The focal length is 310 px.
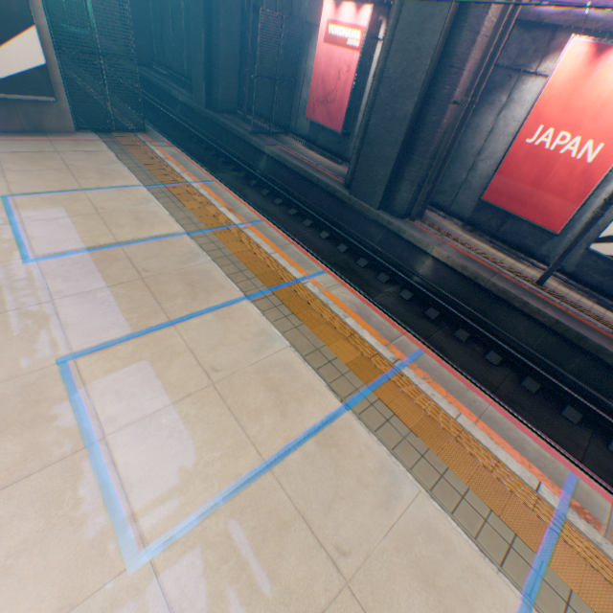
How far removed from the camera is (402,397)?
5.36 metres

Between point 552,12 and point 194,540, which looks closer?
point 194,540

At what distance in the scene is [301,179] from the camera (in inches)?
557

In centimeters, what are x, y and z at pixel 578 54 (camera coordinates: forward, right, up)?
(796, 706, 656)

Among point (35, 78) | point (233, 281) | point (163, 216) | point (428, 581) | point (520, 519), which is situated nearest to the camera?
point (428, 581)

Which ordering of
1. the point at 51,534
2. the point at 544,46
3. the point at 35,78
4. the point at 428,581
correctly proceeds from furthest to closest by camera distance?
the point at 35,78, the point at 544,46, the point at 428,581, the point at 51,534

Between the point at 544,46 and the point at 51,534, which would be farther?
the point at 544,46

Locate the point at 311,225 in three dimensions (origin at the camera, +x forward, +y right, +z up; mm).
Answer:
(12344, 212, 3260)

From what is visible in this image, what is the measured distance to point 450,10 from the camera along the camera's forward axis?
8094 millimetres

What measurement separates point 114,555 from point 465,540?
406 cm

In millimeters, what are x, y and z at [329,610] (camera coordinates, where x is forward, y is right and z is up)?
(3139, 240, -3114)

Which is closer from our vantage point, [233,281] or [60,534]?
[60,534]

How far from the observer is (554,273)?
10.2m

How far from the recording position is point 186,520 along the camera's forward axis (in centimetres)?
346

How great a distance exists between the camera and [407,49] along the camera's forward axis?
909cm

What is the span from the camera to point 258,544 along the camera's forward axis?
3.43 meters

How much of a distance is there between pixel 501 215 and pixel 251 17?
50.1 feet

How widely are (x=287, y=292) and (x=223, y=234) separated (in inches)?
109

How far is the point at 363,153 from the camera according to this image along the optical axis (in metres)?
11.3

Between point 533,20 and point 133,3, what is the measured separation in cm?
2815

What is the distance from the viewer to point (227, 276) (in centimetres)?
694

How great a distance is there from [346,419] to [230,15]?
20.7 metres

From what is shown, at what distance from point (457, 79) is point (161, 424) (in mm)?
11317
